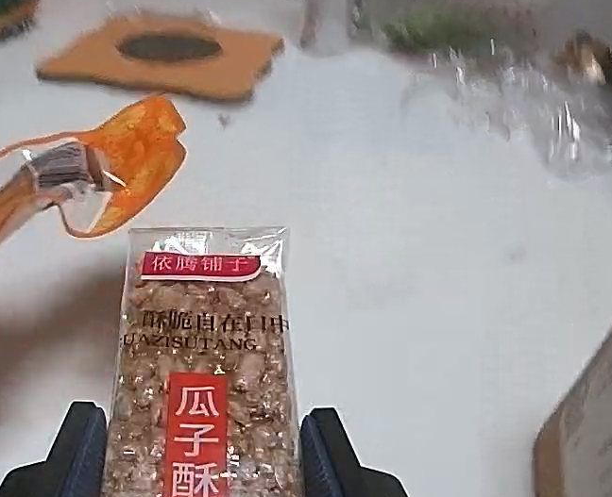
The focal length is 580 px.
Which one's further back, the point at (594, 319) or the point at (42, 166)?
That would be the point at (594, 319).
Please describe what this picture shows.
A clear packet of seed brittle with red labels bearing Chinese characters is positioned between two dark gripper fingers above a white surface, with an orange and clear wrapper, a flat tan object and crumpled clear plastic lying beyond it.
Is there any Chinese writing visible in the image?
Yes, there is.
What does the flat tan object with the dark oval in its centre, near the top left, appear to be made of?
It appears to be made of cork or wood.
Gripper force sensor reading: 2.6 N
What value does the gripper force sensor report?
The gripper force sensor reports 2.6 N.
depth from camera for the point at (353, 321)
Looks like 268 mm.
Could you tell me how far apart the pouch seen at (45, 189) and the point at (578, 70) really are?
Looks like 500 mm.
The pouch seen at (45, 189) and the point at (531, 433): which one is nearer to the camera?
It's the pouch seen at (45, 189).
